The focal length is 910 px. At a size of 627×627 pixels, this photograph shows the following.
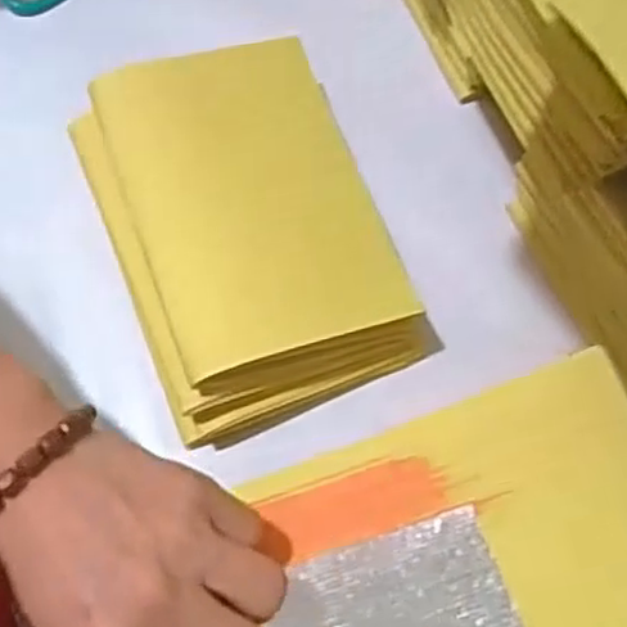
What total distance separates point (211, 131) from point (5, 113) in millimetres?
196

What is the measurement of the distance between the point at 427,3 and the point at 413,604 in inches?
13.15

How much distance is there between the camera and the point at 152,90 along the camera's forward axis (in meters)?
0.433

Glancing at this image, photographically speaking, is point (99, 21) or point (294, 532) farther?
point (99, 21)

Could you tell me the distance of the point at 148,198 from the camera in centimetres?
42.8

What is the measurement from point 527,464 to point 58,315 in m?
0.358

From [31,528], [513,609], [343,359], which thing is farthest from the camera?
[343,359]

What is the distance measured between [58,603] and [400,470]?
152 millimetres

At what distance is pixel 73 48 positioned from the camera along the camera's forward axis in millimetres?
556

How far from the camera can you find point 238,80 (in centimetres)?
43.9

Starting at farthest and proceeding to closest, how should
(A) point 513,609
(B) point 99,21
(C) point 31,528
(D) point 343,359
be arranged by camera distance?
1. (B) point 99,21
2. (D) point 343,359
3. (A) point 513,609
4. (C) point 31,528

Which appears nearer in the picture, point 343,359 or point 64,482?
point 64,482

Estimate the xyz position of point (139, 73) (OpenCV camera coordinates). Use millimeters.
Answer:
(-85, -117, 433)

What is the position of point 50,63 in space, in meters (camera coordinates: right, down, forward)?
(-0.167, -0.159, 0.557)

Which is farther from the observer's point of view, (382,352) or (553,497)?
(382,352)

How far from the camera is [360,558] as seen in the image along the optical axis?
0.372 m

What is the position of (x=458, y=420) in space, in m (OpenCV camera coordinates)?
(0.060, 0.044, 0.388)

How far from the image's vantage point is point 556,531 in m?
0.373

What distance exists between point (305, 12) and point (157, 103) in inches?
6.38

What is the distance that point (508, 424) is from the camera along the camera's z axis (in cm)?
38.2

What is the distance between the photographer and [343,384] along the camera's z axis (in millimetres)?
438

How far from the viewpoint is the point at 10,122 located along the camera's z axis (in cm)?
56.2

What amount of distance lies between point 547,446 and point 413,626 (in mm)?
88
